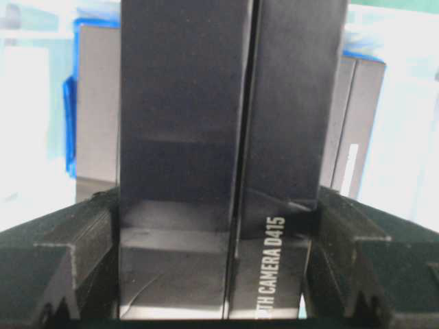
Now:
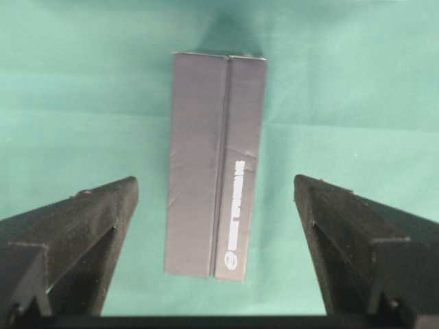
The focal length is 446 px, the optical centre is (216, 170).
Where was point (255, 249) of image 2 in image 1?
out of view
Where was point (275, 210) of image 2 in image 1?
out of view
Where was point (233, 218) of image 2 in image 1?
out of view
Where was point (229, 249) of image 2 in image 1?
out of view
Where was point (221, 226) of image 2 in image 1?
out of view
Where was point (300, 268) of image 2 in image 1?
out of view
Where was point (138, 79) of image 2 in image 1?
hidden
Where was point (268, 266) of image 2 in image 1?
out of view
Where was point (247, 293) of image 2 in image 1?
out of view
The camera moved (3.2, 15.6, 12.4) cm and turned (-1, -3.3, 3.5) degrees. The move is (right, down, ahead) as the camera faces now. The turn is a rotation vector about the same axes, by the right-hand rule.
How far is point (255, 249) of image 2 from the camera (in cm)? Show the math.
In image 1: out of view, so can't triangulate
Depth by eye ~ 38.3 cm
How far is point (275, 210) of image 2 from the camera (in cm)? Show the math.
In image 1: out of view, so can't triangulate
Depth by eye ~ 37.1 cm
